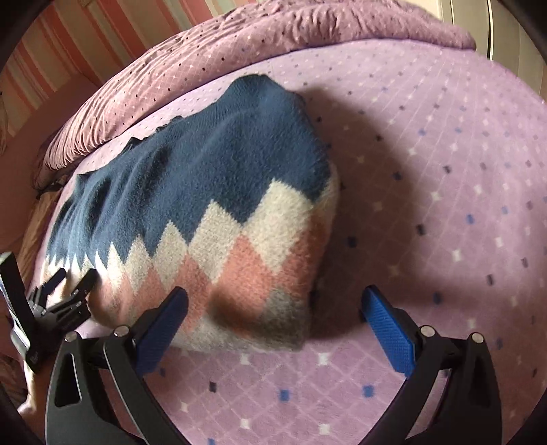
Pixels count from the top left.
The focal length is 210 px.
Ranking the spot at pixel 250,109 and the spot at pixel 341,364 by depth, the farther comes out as the spot at pixel 250,109.
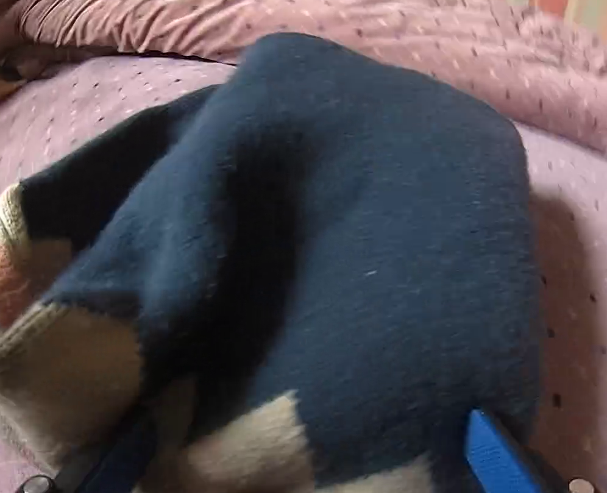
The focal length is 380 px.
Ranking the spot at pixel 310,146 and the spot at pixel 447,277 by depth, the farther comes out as the spot at pixel 310,146.
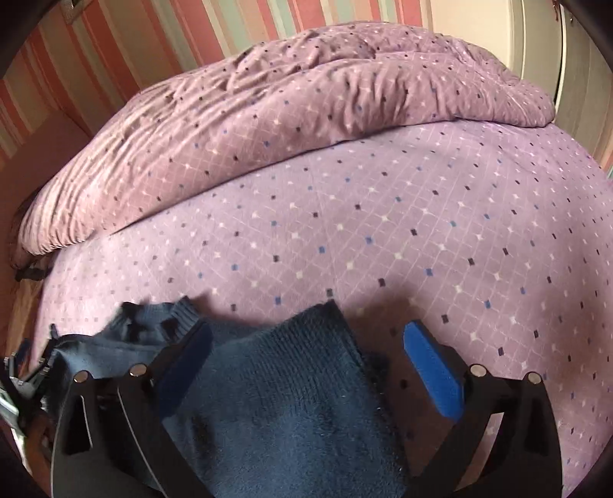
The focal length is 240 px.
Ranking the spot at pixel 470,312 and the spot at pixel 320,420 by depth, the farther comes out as the spot at pixel 470,312.
